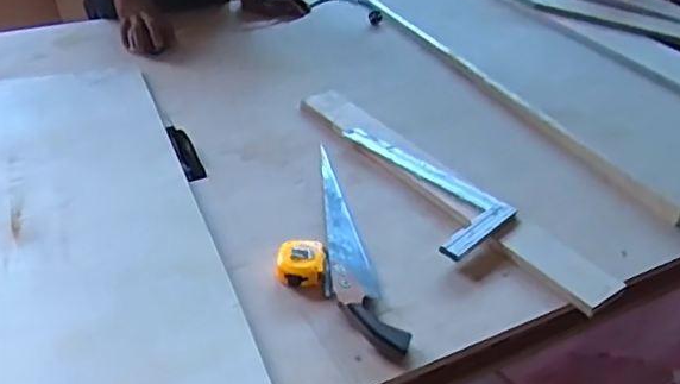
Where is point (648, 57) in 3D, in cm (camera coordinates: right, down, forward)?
(80.8, -35.3, 183.2)

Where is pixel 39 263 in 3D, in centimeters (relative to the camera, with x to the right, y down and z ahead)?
(-40.7, 9.7, 92.0)

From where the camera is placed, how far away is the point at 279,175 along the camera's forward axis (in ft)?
3.817

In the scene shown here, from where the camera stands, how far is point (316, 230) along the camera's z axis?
1037mm

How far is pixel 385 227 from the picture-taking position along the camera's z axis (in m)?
1.087

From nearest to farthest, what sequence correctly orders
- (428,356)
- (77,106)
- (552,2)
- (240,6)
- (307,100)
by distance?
(428,356), (77,106), (307,100), (240,6), (552,2)

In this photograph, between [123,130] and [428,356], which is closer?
[428,356]

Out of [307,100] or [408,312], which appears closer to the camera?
[408,312]

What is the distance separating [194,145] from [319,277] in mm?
385

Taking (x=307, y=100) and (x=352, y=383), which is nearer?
(x=352, y=383)

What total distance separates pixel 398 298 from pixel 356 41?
0.811m

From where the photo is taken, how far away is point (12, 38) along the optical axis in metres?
1.438

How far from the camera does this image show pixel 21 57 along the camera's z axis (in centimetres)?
141.8

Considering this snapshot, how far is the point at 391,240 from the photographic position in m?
1.067

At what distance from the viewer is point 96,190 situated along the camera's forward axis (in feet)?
3.498

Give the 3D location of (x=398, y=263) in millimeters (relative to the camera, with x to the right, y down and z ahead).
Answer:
(88, 107, 1036)

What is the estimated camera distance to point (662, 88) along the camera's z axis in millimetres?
1481

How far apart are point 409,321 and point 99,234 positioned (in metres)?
0.468

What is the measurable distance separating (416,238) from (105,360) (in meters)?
0.489

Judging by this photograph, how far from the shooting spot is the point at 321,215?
1075mm

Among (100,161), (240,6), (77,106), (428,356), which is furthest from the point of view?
(240,6)

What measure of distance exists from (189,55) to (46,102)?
376 millimetres

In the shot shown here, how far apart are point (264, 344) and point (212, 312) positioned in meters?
0.085
